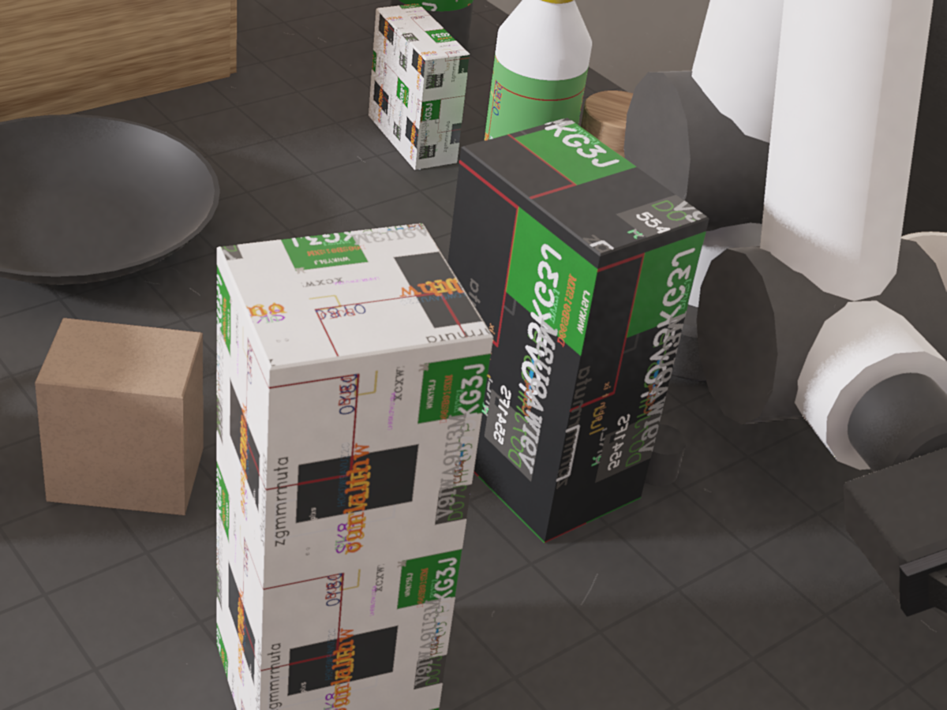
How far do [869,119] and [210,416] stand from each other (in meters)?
0.343

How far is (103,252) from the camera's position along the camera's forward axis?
0.820m

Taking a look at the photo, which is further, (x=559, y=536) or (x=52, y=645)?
(x=559, y=536)

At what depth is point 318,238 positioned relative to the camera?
0.500m

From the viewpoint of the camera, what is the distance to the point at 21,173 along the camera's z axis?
2.838ft

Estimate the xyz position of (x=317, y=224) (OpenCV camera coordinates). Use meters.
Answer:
(-0.093, -0.078, 0.873)

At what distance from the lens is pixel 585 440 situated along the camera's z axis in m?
0.652

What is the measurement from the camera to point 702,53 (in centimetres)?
71.9

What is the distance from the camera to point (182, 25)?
0.961m

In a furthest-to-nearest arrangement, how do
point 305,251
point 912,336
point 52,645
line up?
point 912,336
point 52,645
point 305,251

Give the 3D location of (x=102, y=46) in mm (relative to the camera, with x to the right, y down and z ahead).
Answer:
(-237, -197, 933)

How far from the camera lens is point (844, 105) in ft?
2.065

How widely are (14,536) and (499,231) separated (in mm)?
254

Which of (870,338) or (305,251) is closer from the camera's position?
(305,251)

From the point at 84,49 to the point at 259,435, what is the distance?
0.536 meters

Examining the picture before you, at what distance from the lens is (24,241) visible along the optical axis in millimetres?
821

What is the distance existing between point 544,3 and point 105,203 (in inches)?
11.19
